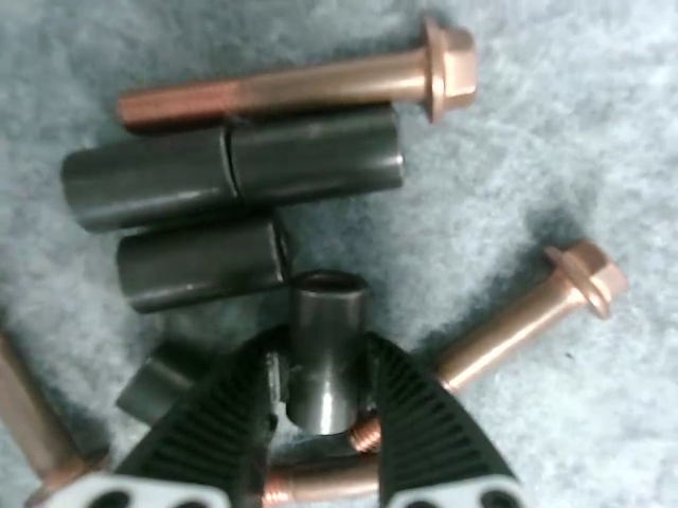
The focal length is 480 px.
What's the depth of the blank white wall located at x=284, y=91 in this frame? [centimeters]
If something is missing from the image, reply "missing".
missing
Depth estimate for pixel x=529, y=267, please. [centimeters]
11.2 centimeters.
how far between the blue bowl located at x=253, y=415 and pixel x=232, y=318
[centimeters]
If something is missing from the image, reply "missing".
missing
Where along the depth axis is the dark sleeve located at x=326, y=319, counting from the camera? [centimeters]
If something is missing from the image, reply "missing".
9.8 centimeters.
